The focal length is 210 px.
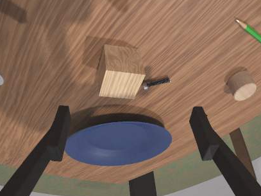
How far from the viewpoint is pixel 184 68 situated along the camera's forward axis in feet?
0.772

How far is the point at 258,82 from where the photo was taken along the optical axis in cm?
27.7

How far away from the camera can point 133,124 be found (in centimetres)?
31.6

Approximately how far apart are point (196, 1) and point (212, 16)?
0.026m

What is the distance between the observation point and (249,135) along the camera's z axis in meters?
2.456

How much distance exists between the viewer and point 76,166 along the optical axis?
466 millimetres

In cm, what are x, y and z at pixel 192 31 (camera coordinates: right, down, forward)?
(6.2, -6.6, 19.2)

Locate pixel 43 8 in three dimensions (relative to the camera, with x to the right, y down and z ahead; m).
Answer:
(-0.072, -0.076, 0.151)

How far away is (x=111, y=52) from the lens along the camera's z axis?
0.617ft

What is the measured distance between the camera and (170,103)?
0.290m

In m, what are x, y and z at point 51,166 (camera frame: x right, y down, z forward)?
(-0.192, 0.169, 0.456)

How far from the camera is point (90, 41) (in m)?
0.188

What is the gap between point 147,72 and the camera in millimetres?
233
